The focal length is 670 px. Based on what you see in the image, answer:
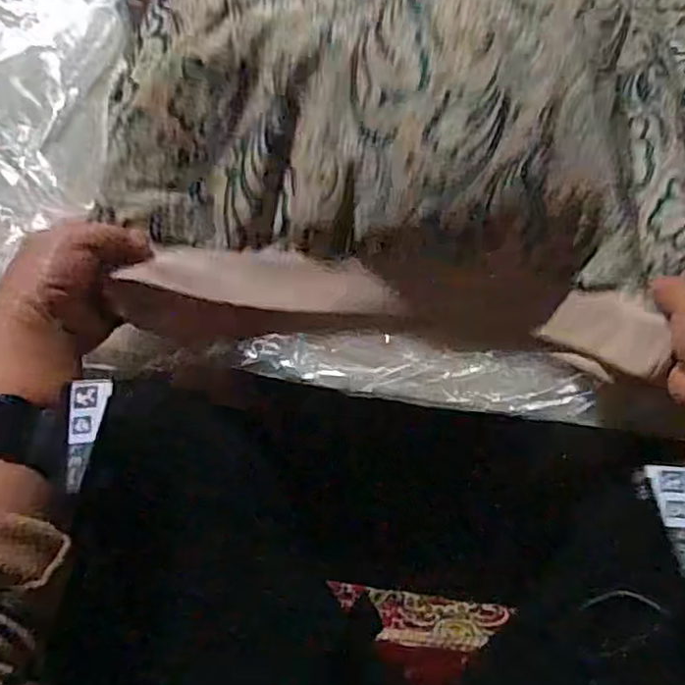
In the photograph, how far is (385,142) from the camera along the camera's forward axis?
0.487 meters

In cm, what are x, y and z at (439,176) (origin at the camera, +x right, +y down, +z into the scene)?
(7.2, -11.8, 48.1)

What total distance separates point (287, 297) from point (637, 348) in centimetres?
26.9

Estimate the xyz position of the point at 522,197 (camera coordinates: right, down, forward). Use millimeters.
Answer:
(132, -104, 481)

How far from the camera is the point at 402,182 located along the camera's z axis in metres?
0.487

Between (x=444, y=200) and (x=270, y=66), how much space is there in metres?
0.162

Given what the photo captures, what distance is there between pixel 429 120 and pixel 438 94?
0.062ft

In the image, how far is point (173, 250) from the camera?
1.666ft

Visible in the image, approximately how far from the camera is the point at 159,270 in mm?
498

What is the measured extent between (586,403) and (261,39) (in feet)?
1.218

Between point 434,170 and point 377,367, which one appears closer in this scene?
point 434,170

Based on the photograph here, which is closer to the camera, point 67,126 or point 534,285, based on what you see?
point 534,285

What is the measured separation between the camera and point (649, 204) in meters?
0.496

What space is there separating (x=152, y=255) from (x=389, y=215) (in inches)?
6.83

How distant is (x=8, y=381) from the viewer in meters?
0.409

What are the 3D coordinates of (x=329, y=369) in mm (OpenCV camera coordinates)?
(-8, 23, 545)

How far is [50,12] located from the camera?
2.028 feet

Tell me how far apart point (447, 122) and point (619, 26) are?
0.567 ft

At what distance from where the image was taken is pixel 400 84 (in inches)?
18.97

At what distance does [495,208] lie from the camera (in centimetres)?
48.5
